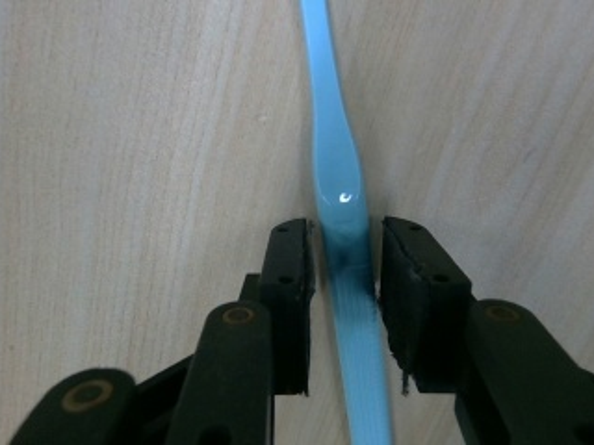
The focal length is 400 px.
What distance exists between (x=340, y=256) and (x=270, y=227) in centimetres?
2.6

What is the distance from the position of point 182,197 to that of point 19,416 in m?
0.093

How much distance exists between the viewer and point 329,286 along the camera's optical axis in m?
0.098

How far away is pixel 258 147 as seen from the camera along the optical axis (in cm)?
10.3

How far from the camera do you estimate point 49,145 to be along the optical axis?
10.4cm

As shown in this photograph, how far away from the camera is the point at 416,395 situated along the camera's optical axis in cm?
12.5

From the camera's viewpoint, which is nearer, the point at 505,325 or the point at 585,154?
the point at 505,325

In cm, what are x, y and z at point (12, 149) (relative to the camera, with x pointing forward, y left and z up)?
(10.5, 7.2, 1.9)

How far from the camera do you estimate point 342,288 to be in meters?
0.094

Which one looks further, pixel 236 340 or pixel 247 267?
pixel 247 267

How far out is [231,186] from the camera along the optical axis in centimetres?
10.7

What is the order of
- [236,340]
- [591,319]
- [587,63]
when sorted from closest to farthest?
[236,340] → [587,63] → [591,319]

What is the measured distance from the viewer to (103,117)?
102 mm

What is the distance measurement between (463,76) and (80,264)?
0.371 feet

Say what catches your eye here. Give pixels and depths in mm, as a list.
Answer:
- toothbrush handle [338,175]: 101 mm

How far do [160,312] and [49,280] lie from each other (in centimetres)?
3.2

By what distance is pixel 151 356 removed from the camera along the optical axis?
12.4 centimetres

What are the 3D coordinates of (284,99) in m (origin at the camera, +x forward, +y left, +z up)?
(0.100, 0.003, 0.030)
